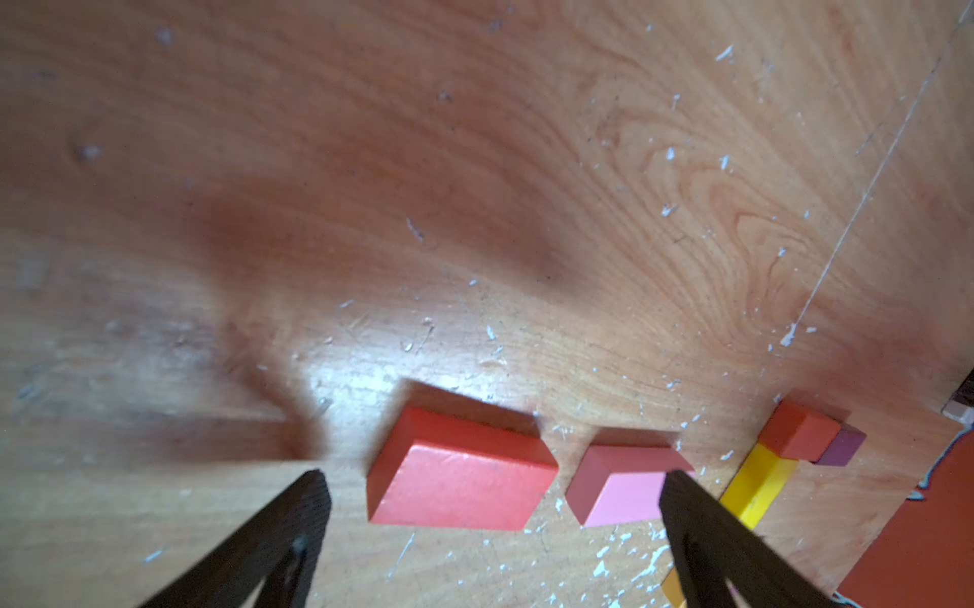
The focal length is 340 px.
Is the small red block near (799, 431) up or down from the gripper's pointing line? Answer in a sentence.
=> In the gripper's own frame, pointing straight at the small red block near (799, 431) requires the gripper to move down.
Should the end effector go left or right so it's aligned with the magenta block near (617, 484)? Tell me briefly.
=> From what I can see, right.
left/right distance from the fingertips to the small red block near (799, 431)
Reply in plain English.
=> For the small red block near (799, 431): 181 mm to the right.
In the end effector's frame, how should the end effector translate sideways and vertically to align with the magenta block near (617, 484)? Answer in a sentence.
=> Aligning the claw with the magenta block near (617, 484) in gripper coordinates takes 52 mm to the right and 41 mm down.
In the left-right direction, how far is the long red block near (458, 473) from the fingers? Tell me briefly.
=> Around 11 mm to the left.
